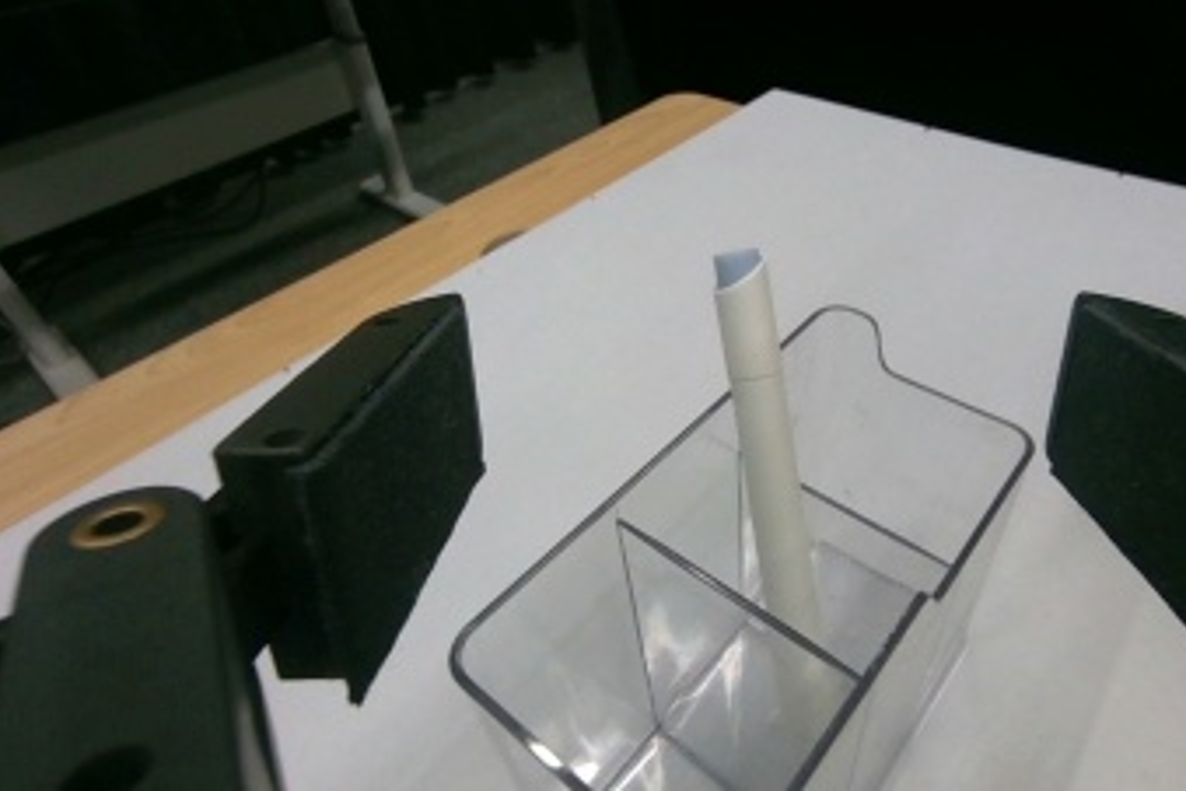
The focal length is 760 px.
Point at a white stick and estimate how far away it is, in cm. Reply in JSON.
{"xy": [764, 460], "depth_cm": 18.0}
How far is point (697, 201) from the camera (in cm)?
45.6
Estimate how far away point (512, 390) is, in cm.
34.0
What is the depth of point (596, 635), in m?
0.164
